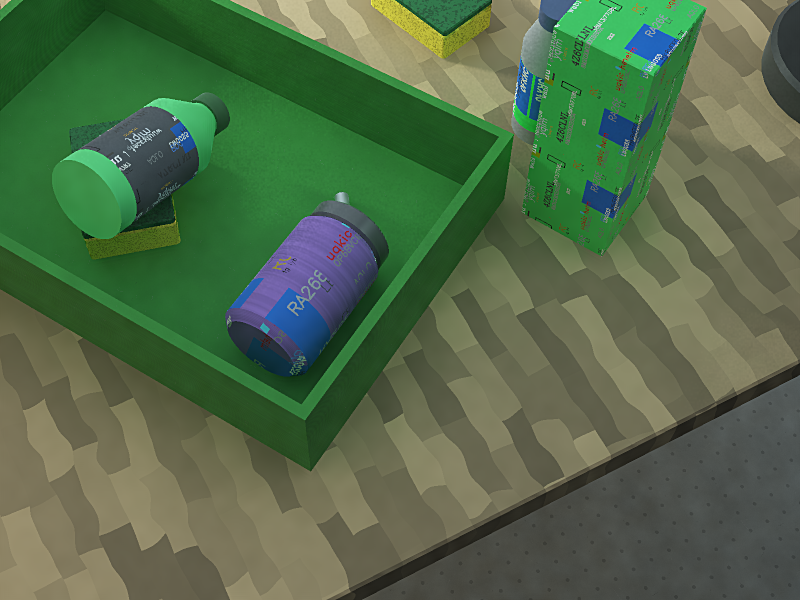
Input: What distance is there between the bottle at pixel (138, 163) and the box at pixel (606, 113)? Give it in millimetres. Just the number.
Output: 303
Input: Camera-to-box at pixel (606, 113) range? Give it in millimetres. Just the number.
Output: 747
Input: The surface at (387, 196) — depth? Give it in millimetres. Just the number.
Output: 883
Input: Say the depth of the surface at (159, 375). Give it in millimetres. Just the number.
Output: 789
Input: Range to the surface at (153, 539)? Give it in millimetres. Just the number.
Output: 742
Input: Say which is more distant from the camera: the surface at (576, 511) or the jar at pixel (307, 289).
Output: surface at (576, 511)
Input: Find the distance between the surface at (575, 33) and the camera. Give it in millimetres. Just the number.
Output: 716
